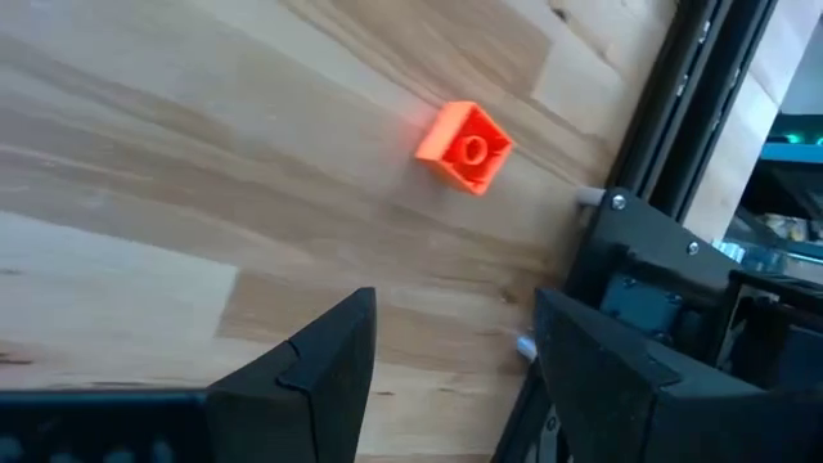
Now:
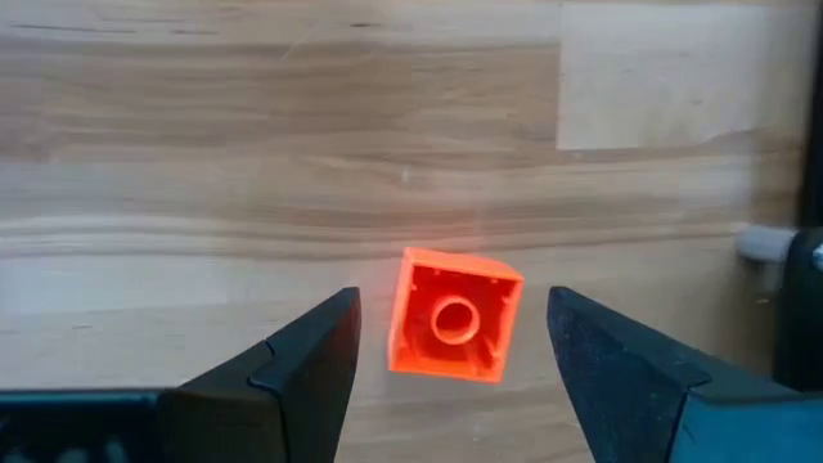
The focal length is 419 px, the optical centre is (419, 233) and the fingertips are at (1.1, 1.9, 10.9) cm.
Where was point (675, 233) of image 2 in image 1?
[555, 171]
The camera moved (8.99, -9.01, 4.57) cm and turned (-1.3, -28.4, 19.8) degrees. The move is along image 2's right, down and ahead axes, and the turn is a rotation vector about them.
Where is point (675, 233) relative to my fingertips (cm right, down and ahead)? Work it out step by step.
In image 1: (555, 171)
Lens distortion: small
Corrected for the turn = (555, 171) rotated by (1.3, 28.4, -19.8) degrees = (806, 36)
Disparity in y = 36 - 233 = -197 px
Pixels from centre = 36 - 233 = -197 px
Depth = (focal length * move down - pixels from centre * move ahead) / disparity = (419 * (-9.01) - (-197) * 4.57) / (-197) = (-3775.19 - (-900.29)) / (-197) = -2874.9 / (-197) = 14.6 cm
Right of the camera = (x - centre x) * depth / focal length = (675 - 419) * 14.6 / 419 = 8.9 cm
Down from the camera = (y - centre y) * depth / focal length = (233 - 233) * 14.6 / 419 = 0.0 cm
From the fingertips = (right, down, depth) - fingertips = (8.9, 0.0, 14.6) - (1.1, 1.9, 10.9) = (7.8, -1.9, 3.7) cm
If I closed now, would that point be between the fingertips? no
